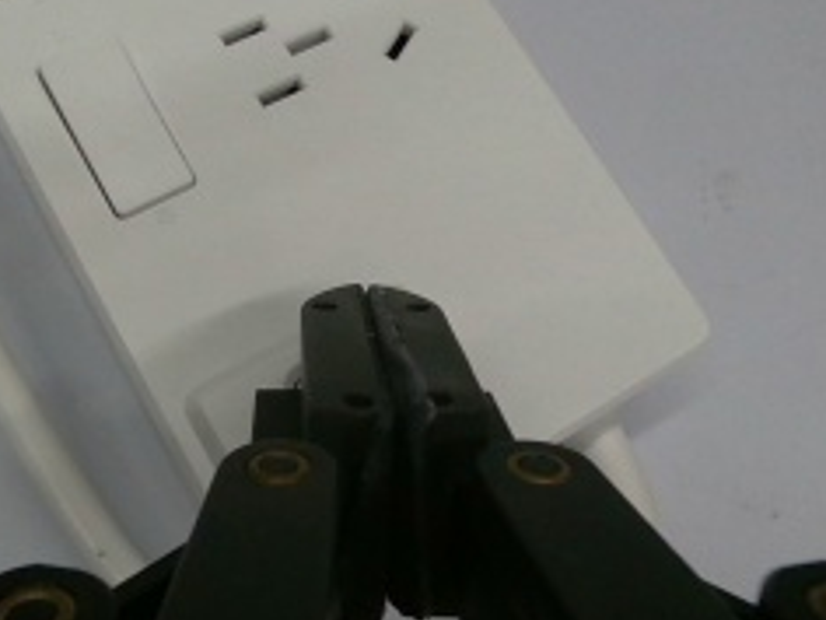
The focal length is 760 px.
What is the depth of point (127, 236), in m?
0.116
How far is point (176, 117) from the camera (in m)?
0.122
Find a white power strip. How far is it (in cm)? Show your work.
Pixel: (288, 127)
Edges: (78, 268), (506, 29)
Apparent size = sqrt((506 - 78)**2 + (268 - 29)**2) = 490 px
Physical size ~ 8.4 cm
Depth = focal length * physical size / apparent size = 760 * 8.4 / 490 = 13.0 cm
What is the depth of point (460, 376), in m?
0.083
